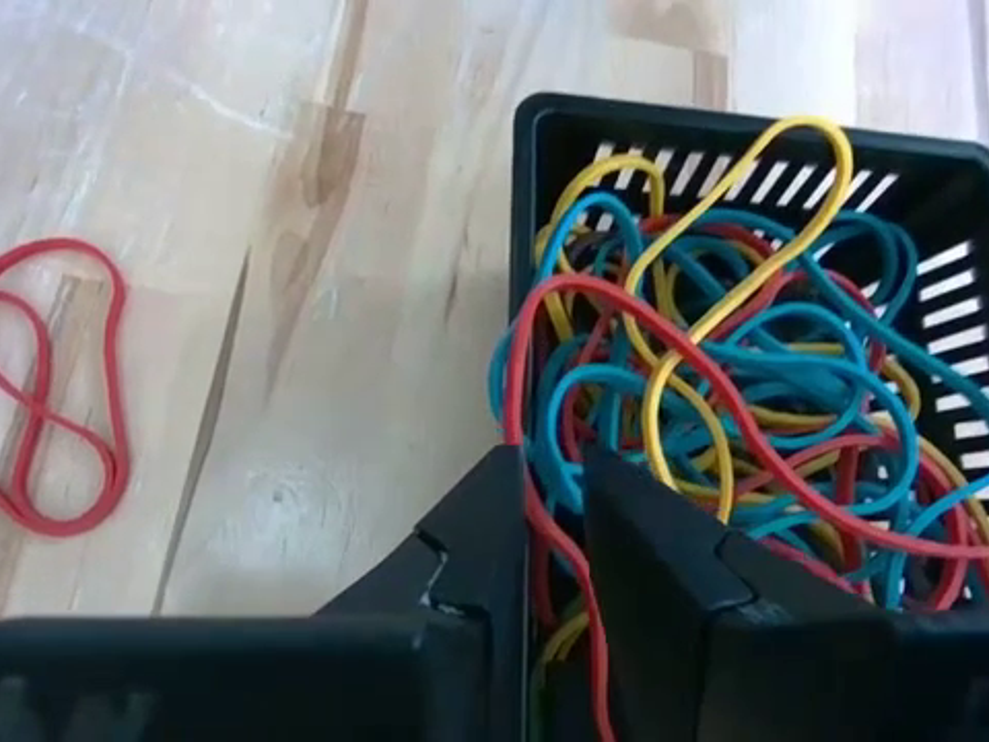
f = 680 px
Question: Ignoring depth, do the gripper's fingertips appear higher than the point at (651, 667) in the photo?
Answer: Yes.

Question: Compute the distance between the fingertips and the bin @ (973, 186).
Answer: Roughly 4.8 inches.

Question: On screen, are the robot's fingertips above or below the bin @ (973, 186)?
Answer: Below.

